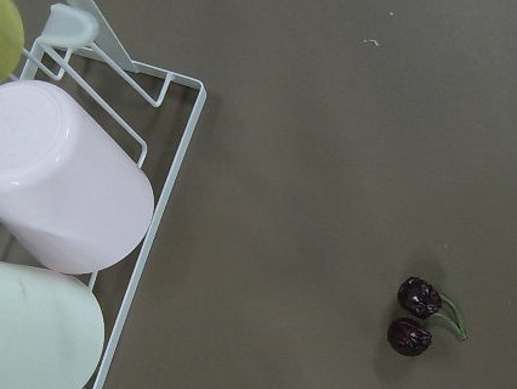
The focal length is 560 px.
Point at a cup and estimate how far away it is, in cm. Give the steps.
Position in the image: (45, 167)
Opposite edges: (4, 222), (102, 129)
Size in the image = √((102 - 4)² + (222 - 129)²) = 135 px
True size ≈ 6.1 cm
Depth = focal length × true size / size in the image = 560 × 6.1 / 135 = 25.3 cm
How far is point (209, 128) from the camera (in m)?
0.41
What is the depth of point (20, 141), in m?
0.24
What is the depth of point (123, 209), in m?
0.28
